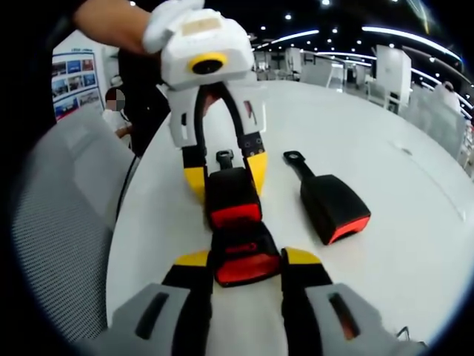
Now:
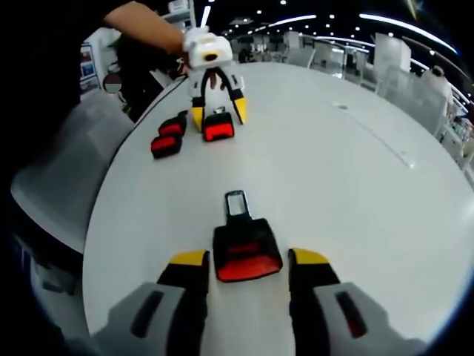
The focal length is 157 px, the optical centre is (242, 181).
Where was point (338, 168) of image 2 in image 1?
[437, 250]
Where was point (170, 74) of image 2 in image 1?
hidden
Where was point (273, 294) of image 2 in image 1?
moved
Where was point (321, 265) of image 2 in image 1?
on the gripper
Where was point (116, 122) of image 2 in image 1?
[112, 159]
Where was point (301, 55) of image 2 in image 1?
[318, 74]
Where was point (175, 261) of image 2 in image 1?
on the gripper
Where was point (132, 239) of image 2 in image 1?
out of view
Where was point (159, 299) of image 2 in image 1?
on the gripper
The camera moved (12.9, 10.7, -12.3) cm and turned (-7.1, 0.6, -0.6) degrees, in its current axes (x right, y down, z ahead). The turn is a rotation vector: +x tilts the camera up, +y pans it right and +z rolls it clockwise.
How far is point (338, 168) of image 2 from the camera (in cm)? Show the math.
Same point in image 1: (437, 250)
Lens distortion: too large to triangulate
Estimated depth ≈ 18.7 cm
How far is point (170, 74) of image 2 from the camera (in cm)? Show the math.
Same point in image 1: hidden, so can't triangulate
Estimated depth ≈ 109.9 cm
